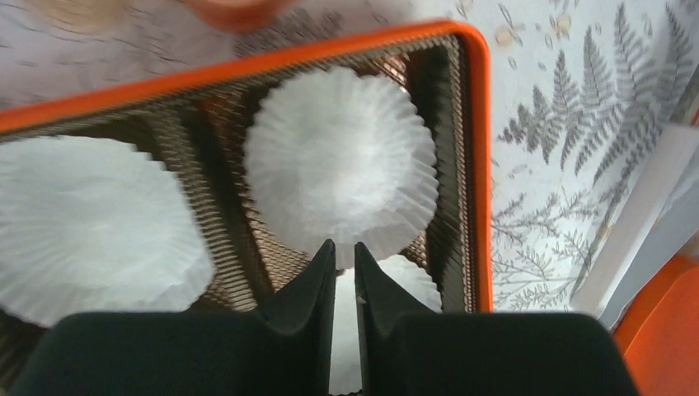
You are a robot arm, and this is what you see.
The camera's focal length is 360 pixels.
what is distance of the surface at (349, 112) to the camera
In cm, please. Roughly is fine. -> 16 cm
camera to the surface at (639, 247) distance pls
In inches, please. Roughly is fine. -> 10 in
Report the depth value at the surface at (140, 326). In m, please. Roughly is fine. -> 0.03 m
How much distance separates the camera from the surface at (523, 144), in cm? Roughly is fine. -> 20 cm
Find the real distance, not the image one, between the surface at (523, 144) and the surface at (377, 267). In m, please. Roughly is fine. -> 0.14 m
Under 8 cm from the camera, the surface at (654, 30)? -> No
